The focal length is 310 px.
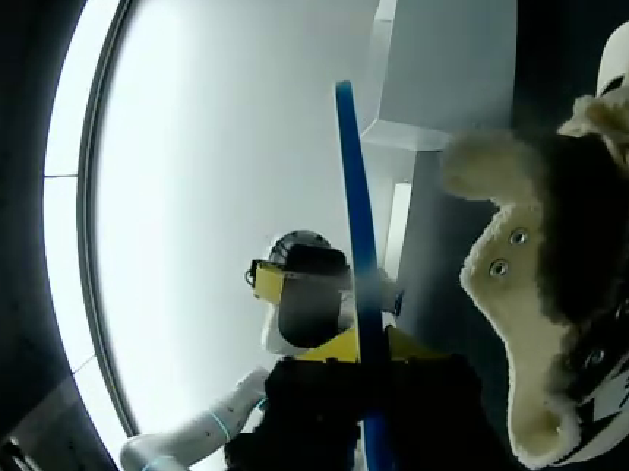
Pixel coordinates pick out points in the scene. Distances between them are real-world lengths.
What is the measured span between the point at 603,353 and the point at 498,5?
34.9cm

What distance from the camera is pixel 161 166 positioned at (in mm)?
1515

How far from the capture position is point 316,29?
1307 millimetres

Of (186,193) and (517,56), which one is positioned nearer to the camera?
(517,56)

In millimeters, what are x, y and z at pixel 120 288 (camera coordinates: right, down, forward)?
(-1266, 347, 1678)

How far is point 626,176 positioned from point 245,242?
61.55 inches

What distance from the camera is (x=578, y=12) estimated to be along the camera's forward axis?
0.127 meters

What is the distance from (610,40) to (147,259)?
6.341 ft

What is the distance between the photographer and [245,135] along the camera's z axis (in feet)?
4.757

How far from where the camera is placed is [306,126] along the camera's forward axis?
4.661 feet

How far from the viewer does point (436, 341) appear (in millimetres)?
414

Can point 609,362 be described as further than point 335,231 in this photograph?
No

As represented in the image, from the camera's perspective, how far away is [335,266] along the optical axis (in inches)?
12.68

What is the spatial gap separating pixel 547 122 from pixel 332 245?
135.2 centimetres

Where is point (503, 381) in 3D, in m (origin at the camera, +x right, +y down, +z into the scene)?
(0.168, 0.141, 0.223)

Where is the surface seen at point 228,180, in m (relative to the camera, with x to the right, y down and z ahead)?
(-0.438, -0.268, 1.499)

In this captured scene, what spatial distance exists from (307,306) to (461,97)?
26.5cm

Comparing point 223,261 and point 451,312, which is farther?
point 223,261

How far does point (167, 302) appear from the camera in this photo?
164.8cm

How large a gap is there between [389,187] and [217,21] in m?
1.328

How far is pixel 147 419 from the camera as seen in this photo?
1.860 meters

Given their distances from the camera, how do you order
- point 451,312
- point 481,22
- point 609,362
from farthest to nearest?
point 451,312 > point 481,22 > point 609,362

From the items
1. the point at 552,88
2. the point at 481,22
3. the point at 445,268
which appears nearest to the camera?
the point at 552,88
